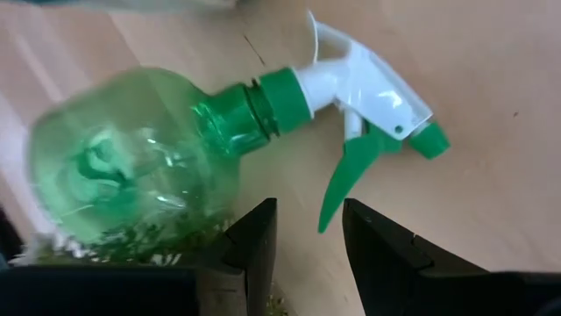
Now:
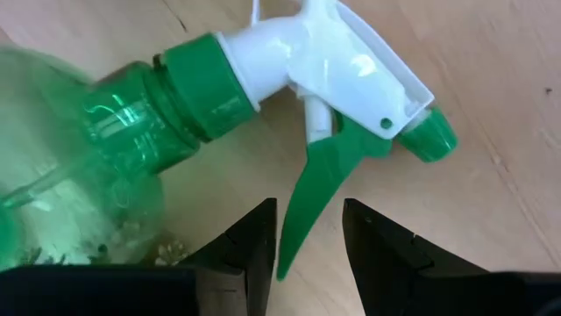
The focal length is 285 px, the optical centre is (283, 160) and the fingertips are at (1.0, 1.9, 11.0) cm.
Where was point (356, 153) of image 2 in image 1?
[378, 148]
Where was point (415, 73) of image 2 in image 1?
[420, 98]
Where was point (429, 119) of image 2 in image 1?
[429, 128]
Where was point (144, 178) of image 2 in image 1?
[232, 157]
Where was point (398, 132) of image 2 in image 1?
[407, 136]
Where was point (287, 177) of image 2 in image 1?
[324, 167]
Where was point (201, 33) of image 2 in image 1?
[281, 67]
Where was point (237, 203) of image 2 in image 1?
[286, 188]
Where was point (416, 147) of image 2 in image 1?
[420, 146]
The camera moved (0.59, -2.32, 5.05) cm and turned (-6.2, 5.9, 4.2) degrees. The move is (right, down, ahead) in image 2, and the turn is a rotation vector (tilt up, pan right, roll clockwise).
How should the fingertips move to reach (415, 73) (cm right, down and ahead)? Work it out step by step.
In image 1: (420, 98)
Lens distortion: small
Without the rotation = (420, 98) rotated by (6.2, -5.9, -4.2) degrees = (383, 59)
Disparity in x = 383 - 415 = -32 px
Pixels from centre = 383 - 283 = 100 px
Depth = (focal length * move right - pixels from centre * move ahead) / disparity = (285 * 0.59 - 100 * 5.05) / (-32) = (168.15 - 505) / (-32) = -336.85 / (-32) = 10.5 cm
Right of the camera = (x - centre x) * depth / focal length = (415 - 283) * 10.5 / 285 = 4.9 cm
Down from the camera = (y - centre y) * depth / focal length = (73 - 160) * 10.5 / 285 = -3.2 cm
From the fingertips = (right, down, depth) - fingertips = (4.9, -3.2, 10.5) - (1.0, 1.9, 11.0) = (3.9, -5.1, -0.5) cm
Between the fingers? no
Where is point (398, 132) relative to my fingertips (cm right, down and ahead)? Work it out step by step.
In image 1: (407, 136)
Lens distortion: small
Without the rotation = (407, 136) rotated by (6.2, -5.9, -4.2) degrees = (372, 98)
Disparity in y = 98 - 132 = -34 px
Pixels from centre = 98 - 160 = -62 px
Depth = (focal length * move down - pixels from centre * move ahead) / disparity = (285 * (-2.32) - (-62) * 5.05) / (-34) = (-661.2 - (-313.1)) / (-34) = -348.1 / (-34) = 10.2 cm
Right of the camera = (x - centre x) * depth / focal length = (398 - 283) * 10.2 / 285 = 4.1 cm
Down from the camera = (y - centre y) * depth / focal length = (132 - 160) * 10.2 / 285 = -1.0 cm
From the fingertips = (right, down, depth) - fingertips = (4.1, -1.0, 10.2) - (1.0, 1.9, 11.0) = (3.1, -2.9, -0.8) cm
Between the fingers? no
